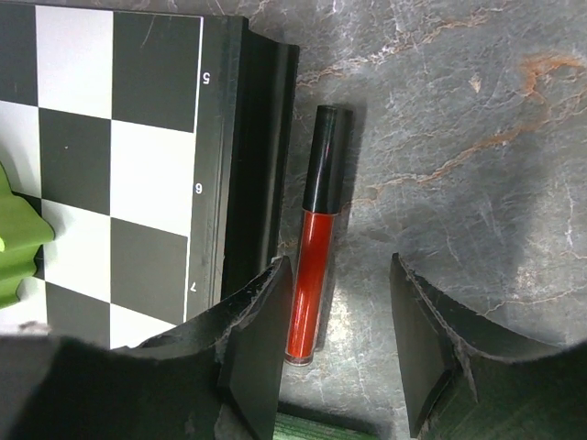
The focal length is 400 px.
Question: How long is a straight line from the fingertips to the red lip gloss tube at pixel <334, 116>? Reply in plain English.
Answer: Right now, the red lip gloss tube at pixel <334, 116> is 54 millimeters from the gripper tips.

